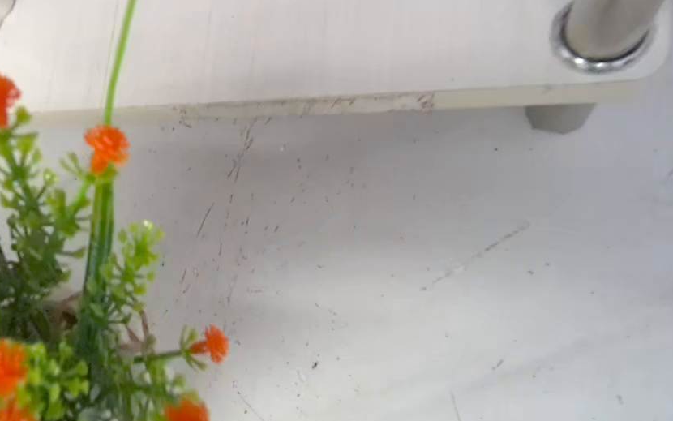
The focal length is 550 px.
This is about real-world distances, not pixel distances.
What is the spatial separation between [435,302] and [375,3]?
133mm

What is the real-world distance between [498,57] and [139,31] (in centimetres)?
16.7

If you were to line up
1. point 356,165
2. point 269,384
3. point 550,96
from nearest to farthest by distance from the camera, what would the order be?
1. point 550,96
2. point 269,384
3. point 356,165

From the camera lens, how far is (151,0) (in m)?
0.280

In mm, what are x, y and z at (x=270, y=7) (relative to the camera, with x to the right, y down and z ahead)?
(-34, -89, 267)

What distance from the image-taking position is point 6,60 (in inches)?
11.28

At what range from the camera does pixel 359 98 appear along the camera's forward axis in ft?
0.830

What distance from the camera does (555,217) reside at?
0.293 m

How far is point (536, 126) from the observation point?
30.5 cm

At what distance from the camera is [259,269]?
0.302m

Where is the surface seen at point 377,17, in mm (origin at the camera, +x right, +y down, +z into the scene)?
(14, -77, 258)

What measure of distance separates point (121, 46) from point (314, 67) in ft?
0.339

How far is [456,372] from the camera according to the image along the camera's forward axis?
278 mm

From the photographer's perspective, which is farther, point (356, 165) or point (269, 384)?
point (356, 165)

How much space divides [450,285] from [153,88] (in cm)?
17.2

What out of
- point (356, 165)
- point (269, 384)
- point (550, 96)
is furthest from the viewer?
point (356, 165)

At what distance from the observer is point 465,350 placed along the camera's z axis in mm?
281

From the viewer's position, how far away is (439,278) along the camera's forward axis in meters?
0.291

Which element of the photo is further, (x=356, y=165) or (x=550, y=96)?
(x=356, y=165)

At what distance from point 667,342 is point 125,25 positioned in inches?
11.11

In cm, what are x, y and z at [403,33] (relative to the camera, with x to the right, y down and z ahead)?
(2.4, -6.9, 25.5)

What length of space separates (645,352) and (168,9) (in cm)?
26.1

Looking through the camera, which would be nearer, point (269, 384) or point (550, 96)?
point (550, 96)
